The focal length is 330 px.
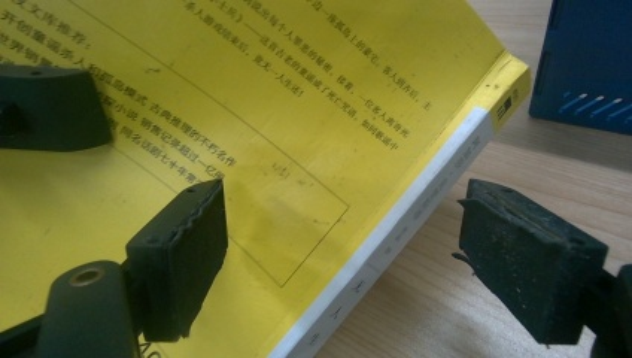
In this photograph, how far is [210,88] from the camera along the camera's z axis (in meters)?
0.103

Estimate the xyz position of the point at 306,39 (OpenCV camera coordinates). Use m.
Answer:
(-0.003, -0.044, 0.103)

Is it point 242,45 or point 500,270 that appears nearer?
point 500,270

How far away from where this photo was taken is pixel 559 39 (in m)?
0.145

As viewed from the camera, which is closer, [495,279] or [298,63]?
[495,279]

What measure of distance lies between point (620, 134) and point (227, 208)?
18.8 cm

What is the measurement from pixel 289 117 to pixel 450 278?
9.7 centimetres

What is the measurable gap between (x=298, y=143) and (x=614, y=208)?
0.453 ft

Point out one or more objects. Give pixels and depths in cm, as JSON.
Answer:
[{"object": "wooden table", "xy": [447, 297], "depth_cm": 13.4}]

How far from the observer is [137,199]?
0.108 meters

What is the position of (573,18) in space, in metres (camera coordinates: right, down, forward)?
(0.109, -0.068, 0.136)

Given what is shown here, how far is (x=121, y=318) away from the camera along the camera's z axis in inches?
1.87

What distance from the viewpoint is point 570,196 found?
14.6cm

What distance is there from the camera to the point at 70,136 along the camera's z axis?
0.308 feet

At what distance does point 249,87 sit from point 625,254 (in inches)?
6.08

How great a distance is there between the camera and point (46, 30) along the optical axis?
91 millimetres

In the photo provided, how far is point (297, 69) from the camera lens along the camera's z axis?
0.105 m

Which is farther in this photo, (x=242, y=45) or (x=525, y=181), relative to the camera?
(x=525, y=181)
